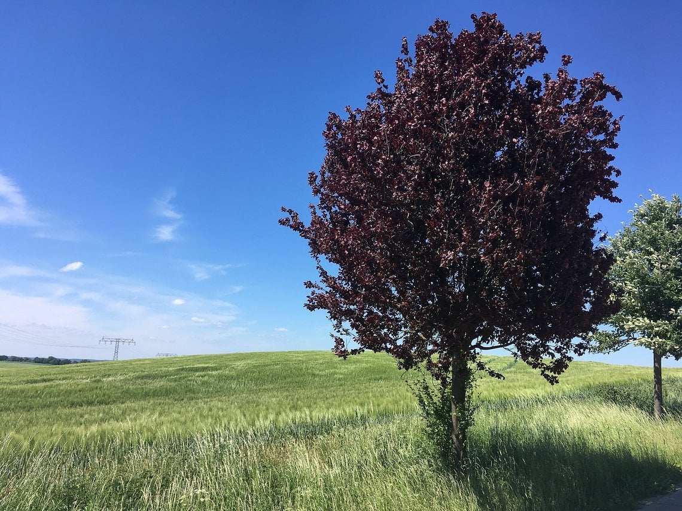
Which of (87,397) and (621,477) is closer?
(621,477)

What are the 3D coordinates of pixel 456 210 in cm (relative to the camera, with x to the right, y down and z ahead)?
(171, -68, 559)

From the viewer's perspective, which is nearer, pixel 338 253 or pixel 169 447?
pixel 338 253

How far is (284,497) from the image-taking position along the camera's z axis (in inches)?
260

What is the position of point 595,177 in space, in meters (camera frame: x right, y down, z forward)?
(4.06, -1.25, 6.00)

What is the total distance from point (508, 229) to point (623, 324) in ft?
41.5

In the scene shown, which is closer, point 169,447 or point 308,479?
point 308,479

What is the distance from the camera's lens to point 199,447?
915 centimetres

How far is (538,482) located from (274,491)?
468 cm

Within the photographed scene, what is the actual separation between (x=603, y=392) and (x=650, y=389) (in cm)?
755

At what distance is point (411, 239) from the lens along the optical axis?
587 centimetres

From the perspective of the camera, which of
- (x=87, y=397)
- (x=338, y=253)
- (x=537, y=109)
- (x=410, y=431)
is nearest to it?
(x=537, y=109)

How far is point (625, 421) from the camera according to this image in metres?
11.8

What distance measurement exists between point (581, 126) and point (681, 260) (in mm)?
12408

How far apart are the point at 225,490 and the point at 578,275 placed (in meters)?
7.25

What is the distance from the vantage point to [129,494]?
6.91m

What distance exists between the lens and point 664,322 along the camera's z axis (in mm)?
13188

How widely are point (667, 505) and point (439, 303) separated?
5.56 meters

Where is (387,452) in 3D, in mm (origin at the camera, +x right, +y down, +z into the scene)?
(1025, 4365, 8320)

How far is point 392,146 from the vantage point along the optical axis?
600 centimetres

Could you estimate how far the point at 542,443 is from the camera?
960 cm

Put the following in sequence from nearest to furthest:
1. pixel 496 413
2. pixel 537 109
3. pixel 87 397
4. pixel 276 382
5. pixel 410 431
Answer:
1. pixel 537 109
2. pixel 410 431
3. pixel 496 413
4. pixel 87 397
5. pixel 276 382

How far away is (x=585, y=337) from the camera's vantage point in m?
6.91
